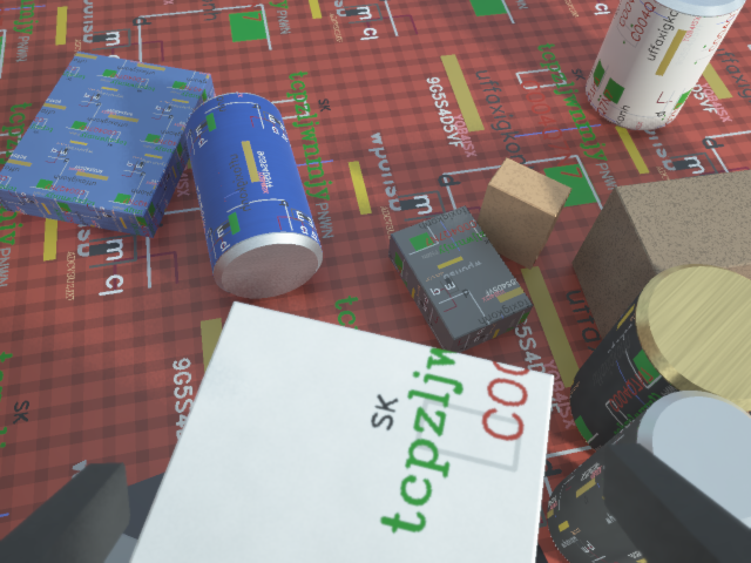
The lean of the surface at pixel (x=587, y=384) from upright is 0°.
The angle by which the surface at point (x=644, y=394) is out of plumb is 0°.
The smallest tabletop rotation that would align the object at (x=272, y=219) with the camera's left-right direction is 73°.
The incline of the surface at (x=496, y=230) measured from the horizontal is 90°.
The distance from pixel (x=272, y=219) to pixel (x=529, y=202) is 151 mm.
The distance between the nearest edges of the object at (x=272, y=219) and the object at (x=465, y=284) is 46 mm.
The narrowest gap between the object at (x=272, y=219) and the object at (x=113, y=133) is 9 mm.
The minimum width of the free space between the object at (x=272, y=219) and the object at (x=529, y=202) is 105 mm.
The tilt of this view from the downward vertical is 31°.
